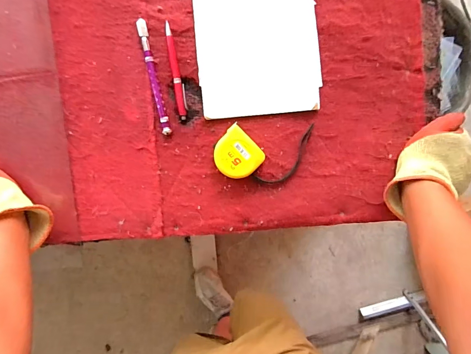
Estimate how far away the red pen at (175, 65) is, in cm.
47.7
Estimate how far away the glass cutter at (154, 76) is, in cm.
47.4
